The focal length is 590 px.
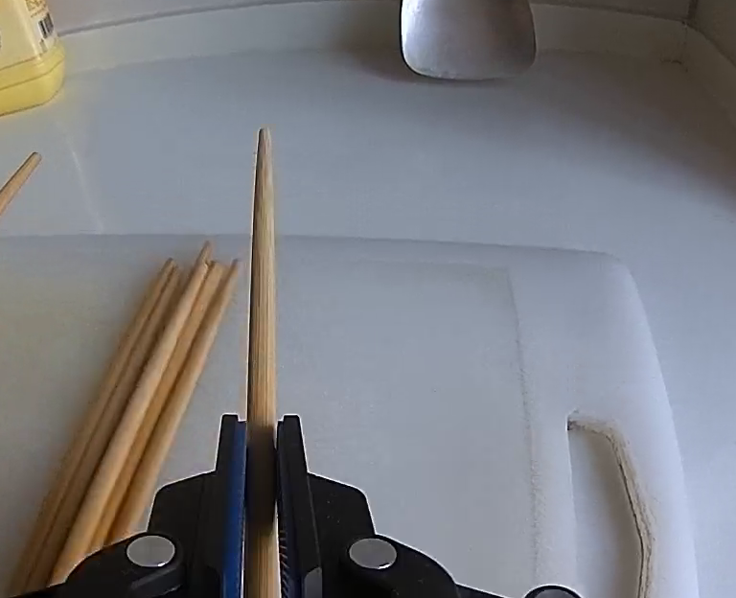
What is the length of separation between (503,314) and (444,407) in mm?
52

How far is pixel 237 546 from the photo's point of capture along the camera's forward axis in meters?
0.08

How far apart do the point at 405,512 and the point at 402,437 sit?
0.03 m

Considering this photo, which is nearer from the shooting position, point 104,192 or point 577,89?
point 104,192

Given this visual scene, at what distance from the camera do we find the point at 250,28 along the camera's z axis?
43.5 centimetres

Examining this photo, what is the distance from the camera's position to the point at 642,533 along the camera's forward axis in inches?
6.81

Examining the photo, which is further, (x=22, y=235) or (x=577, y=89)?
(x=577, y=89)

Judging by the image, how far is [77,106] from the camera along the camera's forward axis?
0.40 metres

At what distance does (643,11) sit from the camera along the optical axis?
0.42 meters

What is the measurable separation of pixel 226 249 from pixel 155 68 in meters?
0.26

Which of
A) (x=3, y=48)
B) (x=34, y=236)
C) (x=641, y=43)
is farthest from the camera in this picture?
(x=641, y=43)

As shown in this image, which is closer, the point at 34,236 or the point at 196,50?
the point at 34,236

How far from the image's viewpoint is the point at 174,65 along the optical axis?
0.43m

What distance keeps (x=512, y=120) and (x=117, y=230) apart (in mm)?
247

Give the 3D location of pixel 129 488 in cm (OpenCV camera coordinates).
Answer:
(-7.7, 6.3, 17.7)

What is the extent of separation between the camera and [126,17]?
43.0cm

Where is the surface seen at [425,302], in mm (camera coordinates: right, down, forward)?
(23, 1, 240)

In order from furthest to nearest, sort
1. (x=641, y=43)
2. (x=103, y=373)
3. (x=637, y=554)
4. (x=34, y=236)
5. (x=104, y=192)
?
(x=641, y=43), (x=104, y=192), (x=34, y=236), (x=103, y=373), (x=637, y=554)

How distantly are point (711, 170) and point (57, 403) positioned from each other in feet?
1.28

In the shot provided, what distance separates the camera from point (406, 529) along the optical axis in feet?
0.57

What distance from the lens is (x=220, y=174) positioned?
1.048 feet

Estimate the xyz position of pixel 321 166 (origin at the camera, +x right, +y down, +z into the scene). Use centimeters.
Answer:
(-2.5, -7.4, 32.3)

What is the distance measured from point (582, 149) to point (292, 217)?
0.18 metres
